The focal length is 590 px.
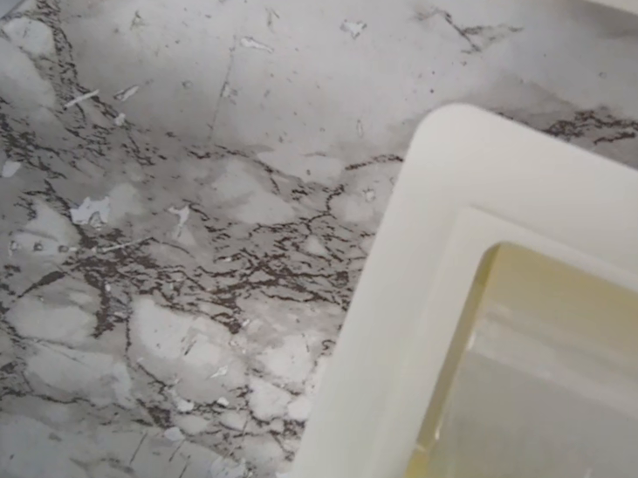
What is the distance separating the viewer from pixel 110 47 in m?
0.212

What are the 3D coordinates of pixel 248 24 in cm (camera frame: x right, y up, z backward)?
(-2.0, 6.5, -20.1)

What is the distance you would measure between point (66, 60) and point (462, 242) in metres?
0.160

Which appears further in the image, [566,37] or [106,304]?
[106,304]

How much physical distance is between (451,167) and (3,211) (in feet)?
0.530

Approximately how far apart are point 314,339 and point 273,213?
0.039m

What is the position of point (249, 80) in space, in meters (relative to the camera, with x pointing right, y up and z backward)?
(-0.019, 0.047, -0.199)

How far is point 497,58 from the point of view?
179 millimetres

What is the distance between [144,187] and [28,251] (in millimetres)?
40

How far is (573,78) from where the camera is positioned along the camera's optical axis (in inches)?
6.79

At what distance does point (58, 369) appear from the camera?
20.4cm

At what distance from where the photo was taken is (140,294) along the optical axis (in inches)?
7.89

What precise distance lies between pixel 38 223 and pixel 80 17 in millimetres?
64

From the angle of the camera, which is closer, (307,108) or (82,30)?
(307,108)

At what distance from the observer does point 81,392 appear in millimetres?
201

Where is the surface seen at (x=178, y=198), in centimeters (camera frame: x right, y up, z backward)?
(-4.1, 1.2, -20.1)

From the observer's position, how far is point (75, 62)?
0.215 meters

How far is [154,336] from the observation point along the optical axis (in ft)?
0.649

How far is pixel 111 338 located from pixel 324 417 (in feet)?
0.353

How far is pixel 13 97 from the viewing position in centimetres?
21.9
